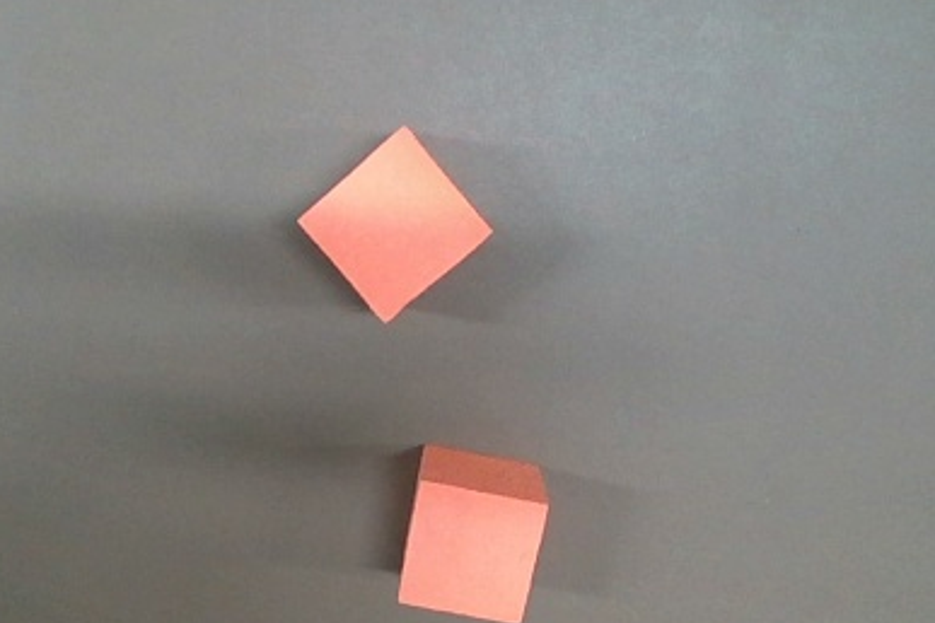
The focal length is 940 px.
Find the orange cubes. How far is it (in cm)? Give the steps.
Location: (472, 532)
Edge pixels: (409, 523), (540, 548)
Apparent size = √((540 - 409)² + (548 - 523)²) = 133 px
Real size ≈ 6.0 cm
Depth = focal length × real size / apparent size = 940 × 6.0 / 133 = 42.4 cm
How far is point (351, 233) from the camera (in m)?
0.401
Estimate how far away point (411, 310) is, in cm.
46.6
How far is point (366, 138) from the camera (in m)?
0.449
